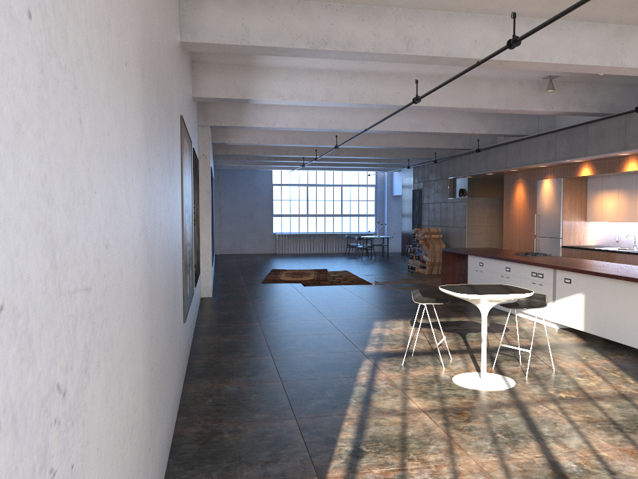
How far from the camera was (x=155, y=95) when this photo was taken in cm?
356

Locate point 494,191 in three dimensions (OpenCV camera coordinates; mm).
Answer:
(4771, -1301, 15741)

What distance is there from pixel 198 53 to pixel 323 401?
5.44 metres

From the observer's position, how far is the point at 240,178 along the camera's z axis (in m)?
24.9

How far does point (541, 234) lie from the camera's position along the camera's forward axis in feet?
41.2

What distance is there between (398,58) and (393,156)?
11837 mm

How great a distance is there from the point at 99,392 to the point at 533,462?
3211 mm

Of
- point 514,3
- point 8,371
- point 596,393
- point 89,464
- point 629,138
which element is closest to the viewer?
point 8,371

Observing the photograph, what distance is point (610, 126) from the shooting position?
9671 millimetres

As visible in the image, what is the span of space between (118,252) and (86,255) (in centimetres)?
52

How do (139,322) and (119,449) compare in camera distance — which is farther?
(139,322)

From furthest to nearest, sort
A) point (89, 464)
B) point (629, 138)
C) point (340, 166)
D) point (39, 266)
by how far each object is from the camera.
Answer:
point (340, 166), point (629, 138), point (89, 464), point (39, 266)

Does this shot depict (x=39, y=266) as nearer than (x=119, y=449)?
Yes

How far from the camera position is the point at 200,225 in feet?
39.3

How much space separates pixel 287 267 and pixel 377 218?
8.51m

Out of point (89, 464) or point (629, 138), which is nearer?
point (89, 464)

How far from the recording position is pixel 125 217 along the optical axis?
2.34 metres

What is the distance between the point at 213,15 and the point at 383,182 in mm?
20265

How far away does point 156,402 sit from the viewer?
338 cm

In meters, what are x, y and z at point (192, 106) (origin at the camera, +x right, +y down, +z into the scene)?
(-1.92, -2.02, 9.02)

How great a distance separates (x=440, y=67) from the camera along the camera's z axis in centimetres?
903

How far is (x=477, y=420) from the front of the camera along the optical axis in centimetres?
477

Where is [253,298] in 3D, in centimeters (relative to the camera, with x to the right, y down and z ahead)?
(-131, 119, 1181)
